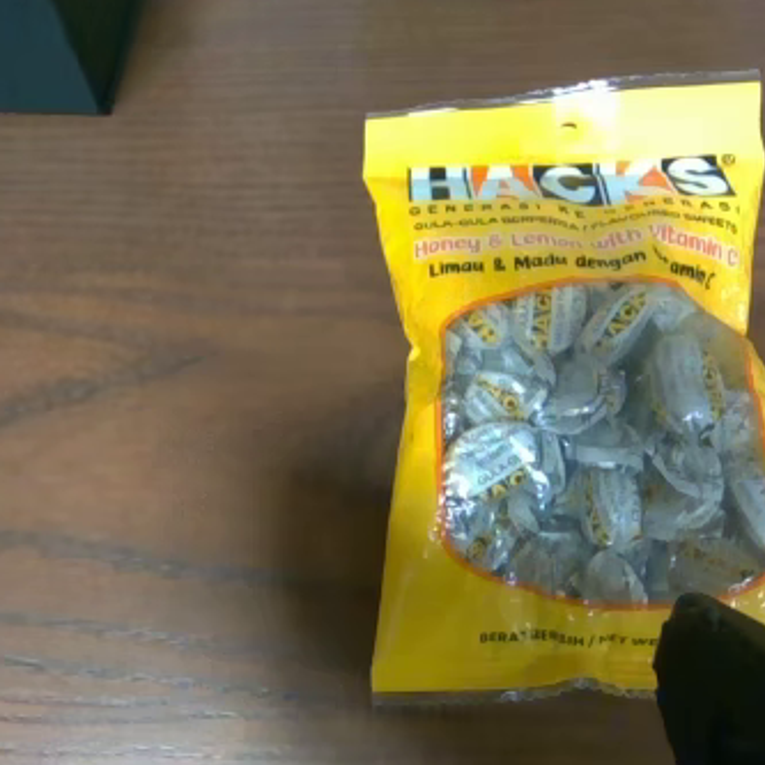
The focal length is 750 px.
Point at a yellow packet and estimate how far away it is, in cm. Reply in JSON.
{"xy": [607, 490], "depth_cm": 17.6}
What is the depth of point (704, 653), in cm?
8.6
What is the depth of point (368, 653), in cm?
19.2
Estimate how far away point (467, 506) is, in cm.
17.8
